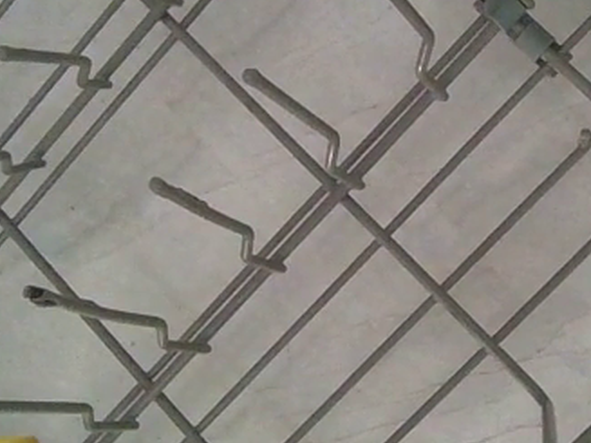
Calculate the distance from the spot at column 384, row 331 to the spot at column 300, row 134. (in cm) 9.1 cm.
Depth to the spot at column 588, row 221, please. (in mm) 266 mm.
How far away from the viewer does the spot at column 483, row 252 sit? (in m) 0.278 m.
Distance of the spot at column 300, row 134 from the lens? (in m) 0.306 m.
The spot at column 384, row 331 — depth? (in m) 0.294 m.
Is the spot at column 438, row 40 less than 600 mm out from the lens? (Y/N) Y.
